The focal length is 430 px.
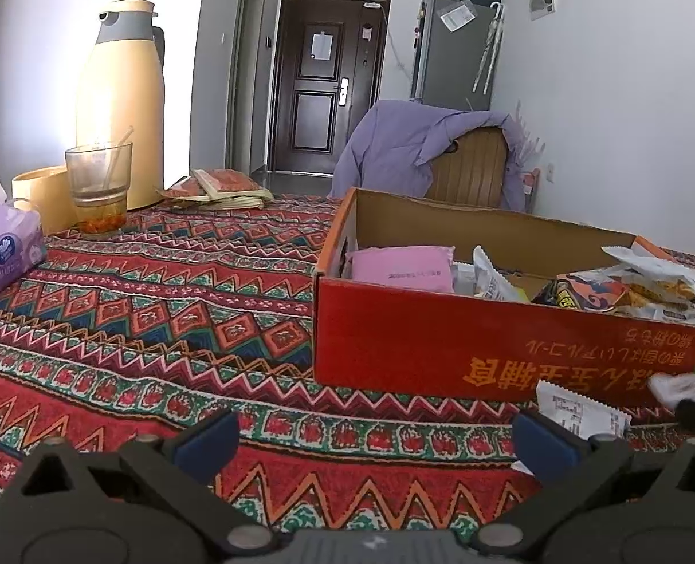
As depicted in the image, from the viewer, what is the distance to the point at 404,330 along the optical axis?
8.68 inches

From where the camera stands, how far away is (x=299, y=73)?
426.7 cm

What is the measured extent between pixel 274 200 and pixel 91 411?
44.5 centimetres

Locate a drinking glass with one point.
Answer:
[97, 186]

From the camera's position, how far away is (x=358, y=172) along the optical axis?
3.955 ft

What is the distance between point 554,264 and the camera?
16.76 inches

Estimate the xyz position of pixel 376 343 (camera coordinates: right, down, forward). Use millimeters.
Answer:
(15, 33, 226)

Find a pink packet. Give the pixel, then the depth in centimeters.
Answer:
(402,269), 25.3 centimeters

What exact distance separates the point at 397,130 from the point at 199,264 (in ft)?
3.007

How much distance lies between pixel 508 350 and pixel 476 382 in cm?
2.8

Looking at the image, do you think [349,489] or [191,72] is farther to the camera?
[191,72]

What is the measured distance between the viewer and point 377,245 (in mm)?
437

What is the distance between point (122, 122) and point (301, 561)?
0.593m

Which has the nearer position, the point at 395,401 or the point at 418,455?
the point at 418,455

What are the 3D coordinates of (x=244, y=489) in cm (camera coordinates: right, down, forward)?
(-4.7, 9.1, 17.0)

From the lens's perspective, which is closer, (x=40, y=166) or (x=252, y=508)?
(x=252, y=508)

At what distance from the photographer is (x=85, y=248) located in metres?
0.410

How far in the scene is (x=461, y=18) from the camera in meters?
2.516

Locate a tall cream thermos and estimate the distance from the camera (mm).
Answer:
[120,103], 483 mm

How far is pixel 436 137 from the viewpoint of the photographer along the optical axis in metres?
1.141
